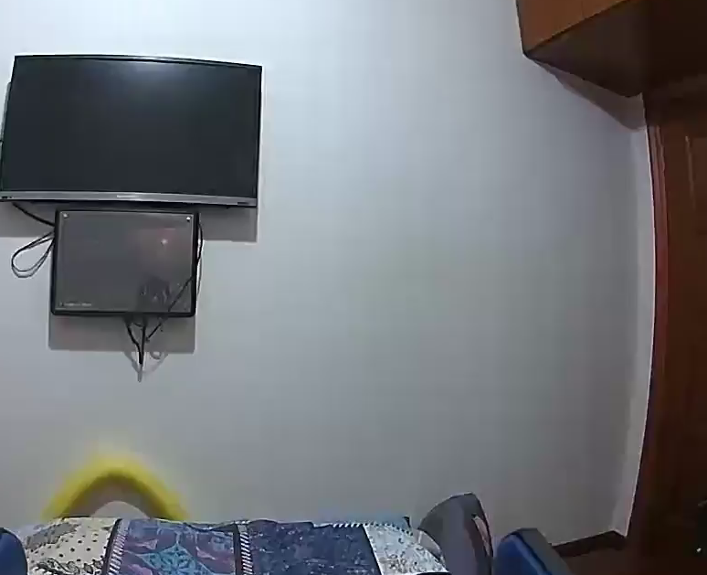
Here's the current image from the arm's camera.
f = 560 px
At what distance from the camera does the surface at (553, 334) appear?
2.04 metres.

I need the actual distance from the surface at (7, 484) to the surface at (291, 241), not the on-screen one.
1.10 metres.

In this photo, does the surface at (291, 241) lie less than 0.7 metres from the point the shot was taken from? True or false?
False.

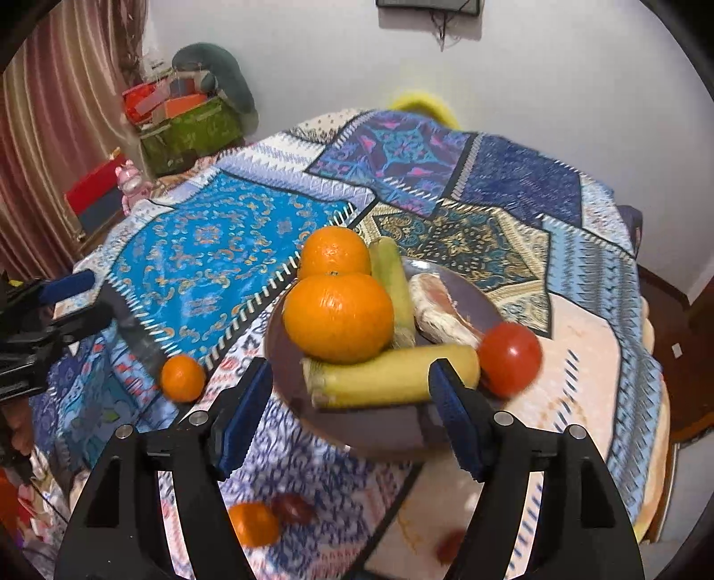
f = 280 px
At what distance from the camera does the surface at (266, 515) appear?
0.12 metres.

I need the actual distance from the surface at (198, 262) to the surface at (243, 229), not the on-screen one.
0.07 metres.

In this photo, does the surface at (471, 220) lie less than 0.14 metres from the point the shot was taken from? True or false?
False.

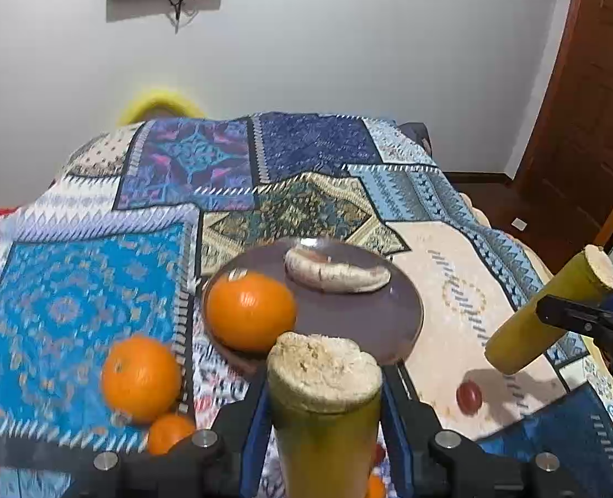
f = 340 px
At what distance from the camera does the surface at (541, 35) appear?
1.37 metres.

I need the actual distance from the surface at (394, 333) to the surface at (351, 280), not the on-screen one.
0.07 metres.

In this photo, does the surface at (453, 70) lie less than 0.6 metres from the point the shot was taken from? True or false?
False.

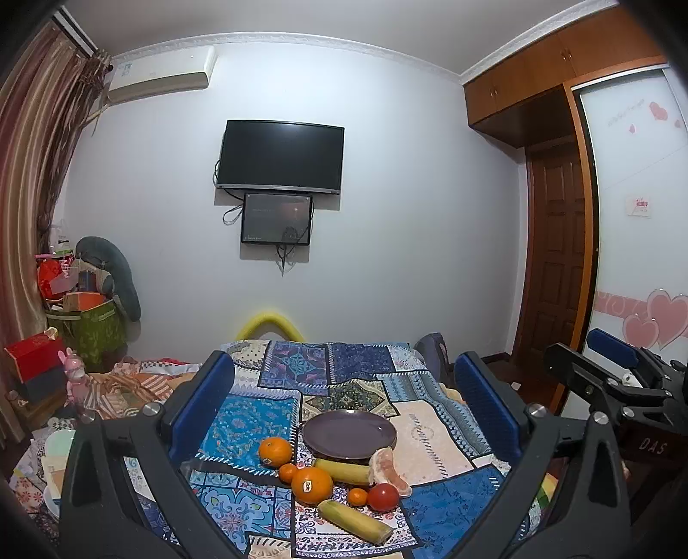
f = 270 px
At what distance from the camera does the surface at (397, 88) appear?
1.56 metres.

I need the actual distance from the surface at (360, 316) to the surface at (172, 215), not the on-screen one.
1.35 metres.

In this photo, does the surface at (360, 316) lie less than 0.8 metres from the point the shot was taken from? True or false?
False.

